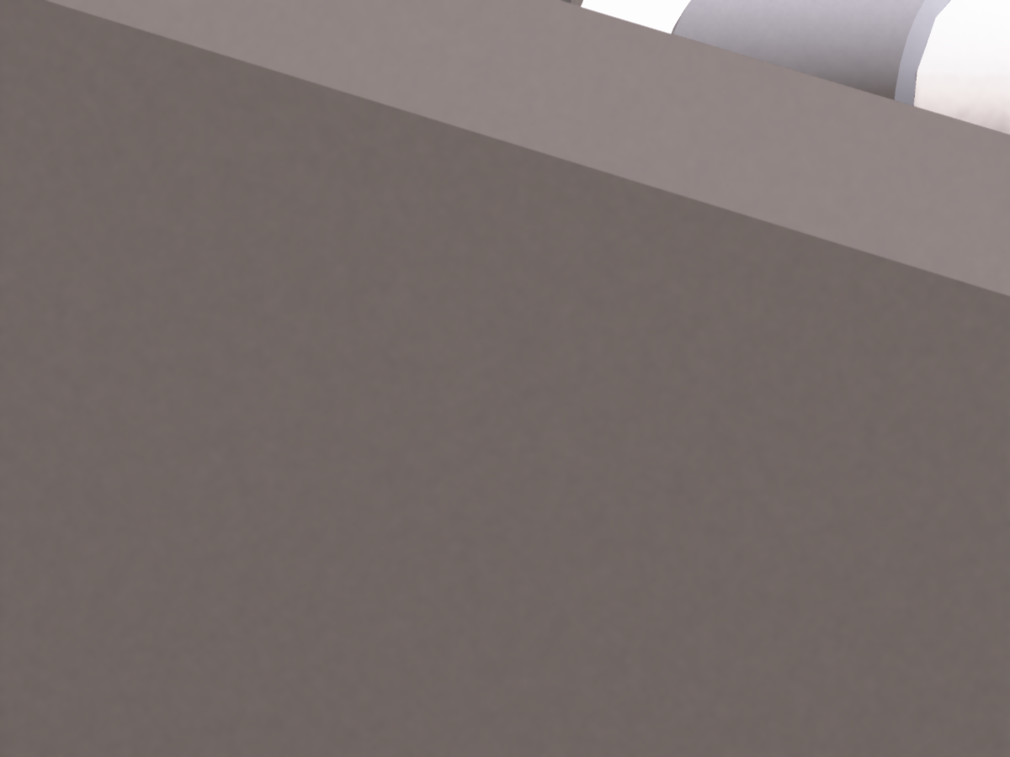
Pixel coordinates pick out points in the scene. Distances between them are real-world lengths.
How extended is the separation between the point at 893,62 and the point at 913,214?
1.363ft

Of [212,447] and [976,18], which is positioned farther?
[976,18]

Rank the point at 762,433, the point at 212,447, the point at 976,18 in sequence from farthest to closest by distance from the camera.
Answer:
the point at 976,18, the point at 212,447, the point at 762,433

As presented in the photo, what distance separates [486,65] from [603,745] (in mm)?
162

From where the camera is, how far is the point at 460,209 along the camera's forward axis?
46.7 cm

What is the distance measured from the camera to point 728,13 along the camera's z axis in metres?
0.89

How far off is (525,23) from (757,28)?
42.5 cm

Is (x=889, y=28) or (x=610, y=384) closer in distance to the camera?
(x=610, y=384)

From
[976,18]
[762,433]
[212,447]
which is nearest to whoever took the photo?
[762,433]

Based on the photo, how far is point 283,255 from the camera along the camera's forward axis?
493 millimetres

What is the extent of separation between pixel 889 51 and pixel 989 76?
0.079ft

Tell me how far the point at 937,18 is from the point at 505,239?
1.334 ft

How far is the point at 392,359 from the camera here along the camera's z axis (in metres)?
0.51

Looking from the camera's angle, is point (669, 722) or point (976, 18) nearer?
point (669, 722)

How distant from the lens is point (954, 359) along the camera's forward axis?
1.493ft

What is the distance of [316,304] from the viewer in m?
0.50

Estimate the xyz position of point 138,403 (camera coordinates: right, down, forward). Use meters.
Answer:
(-0.050, 0.003, 0.545)

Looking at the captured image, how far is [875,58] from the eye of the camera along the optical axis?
2.815 ft

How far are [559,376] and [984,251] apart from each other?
2.79 inches

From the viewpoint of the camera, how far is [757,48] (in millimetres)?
875

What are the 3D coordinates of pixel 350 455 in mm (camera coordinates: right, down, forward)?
(-21, 10, 535)

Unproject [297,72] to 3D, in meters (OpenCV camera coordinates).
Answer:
(-0.024, -0.035, 0.455)

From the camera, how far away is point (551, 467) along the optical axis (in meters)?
0.52
